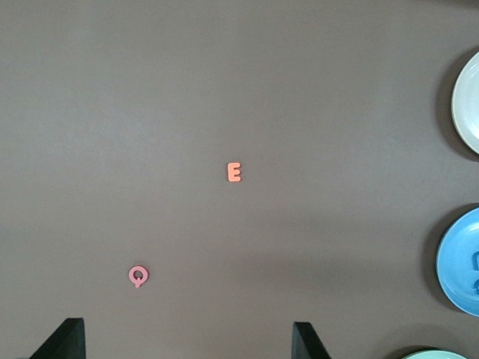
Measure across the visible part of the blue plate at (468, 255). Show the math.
Physical span ≈ 17.3 cm
Opposite edges: (468, 213), (468, 312)
Apparent span = 312 − 213 = 99 px
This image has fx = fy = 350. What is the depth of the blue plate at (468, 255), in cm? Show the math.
Depth = focal length × physical span / apparent span = 350 × 17.3 / 99 = 61.2 cm
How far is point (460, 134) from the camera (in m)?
0.582
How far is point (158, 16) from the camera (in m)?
0.587
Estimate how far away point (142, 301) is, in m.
0.631
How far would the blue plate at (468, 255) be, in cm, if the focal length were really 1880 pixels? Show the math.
Depth = focal length × physical span / apparent span = 1880 × 17.3 / 99 = 328.5 cm
